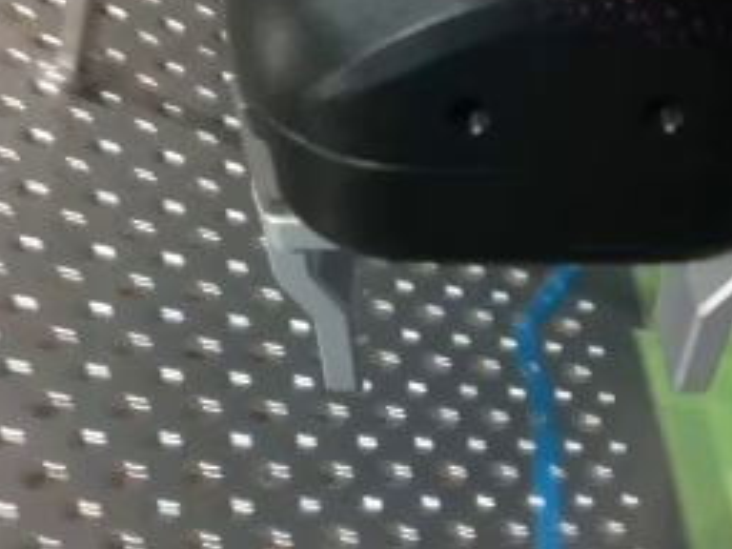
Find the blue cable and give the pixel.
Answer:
(541,441)

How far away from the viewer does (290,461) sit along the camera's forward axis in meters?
0.262

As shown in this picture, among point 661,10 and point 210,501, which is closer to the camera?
point 661,10

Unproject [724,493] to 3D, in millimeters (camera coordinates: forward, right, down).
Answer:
(318, 137, 84)

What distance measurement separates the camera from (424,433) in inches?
11.15

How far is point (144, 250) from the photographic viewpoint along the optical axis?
0.280m

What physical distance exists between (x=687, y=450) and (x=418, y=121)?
0.283 metres

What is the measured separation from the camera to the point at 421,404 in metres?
0.288

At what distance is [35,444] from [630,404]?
0.206 meters

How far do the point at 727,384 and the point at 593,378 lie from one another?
0.229 ft

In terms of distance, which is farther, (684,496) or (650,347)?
(650,347)

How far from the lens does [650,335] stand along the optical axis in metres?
0.345

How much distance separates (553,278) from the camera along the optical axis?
34.0cm

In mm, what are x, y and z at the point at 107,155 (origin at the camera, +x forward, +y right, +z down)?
(298, -84, -38)

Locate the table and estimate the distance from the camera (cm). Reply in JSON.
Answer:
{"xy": [50, 387], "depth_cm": 24.8}

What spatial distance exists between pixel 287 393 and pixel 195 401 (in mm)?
28

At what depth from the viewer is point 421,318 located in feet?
1.007

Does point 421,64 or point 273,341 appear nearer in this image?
point 421,64

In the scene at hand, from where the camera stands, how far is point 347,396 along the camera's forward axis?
0.279 metres
